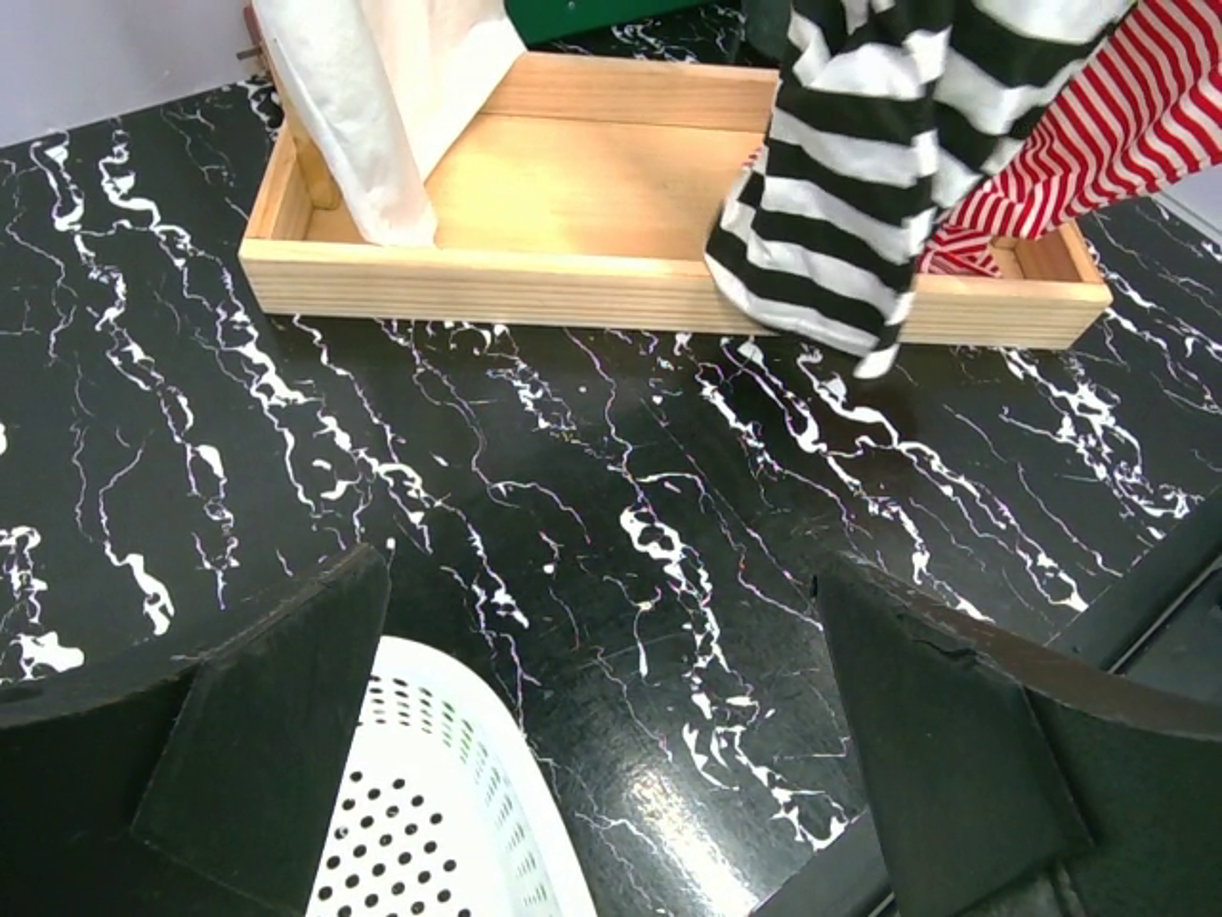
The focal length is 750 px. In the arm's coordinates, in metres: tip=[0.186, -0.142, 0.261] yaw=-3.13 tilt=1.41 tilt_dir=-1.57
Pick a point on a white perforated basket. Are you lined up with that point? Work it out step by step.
White perforated basket: at (442, 803)
Spot straight below the gripper: (564, 769)
Offset right in the image ≈ -0.057 m
Offset up in the image ≈ -0.018 m
Image right, in the arm's axes = (cos(yaw), sin(yaw)) = (cos(-3.13), sin(-3.13)) = (-1.000, -0.012)
Image up, in the arm's axes = (-sin(yaw), cos(yaw)) = (0.012, -1.000)
Move = offset right · image right + offset up · image up = -0.057 · (-1.000, -0.012) + (-0.018) · (0.012, -1.000) = (0.057, 0.019) m
Goal = tip + move = (0.186, -0.142) + (0.057, 0.019) = (0.243, -0.123) m
Distance to move = √(0.057² + 0.019²) = 0.060 m
Lined up (within 0.02 m)? 0.060 ≥ 0.02, so no
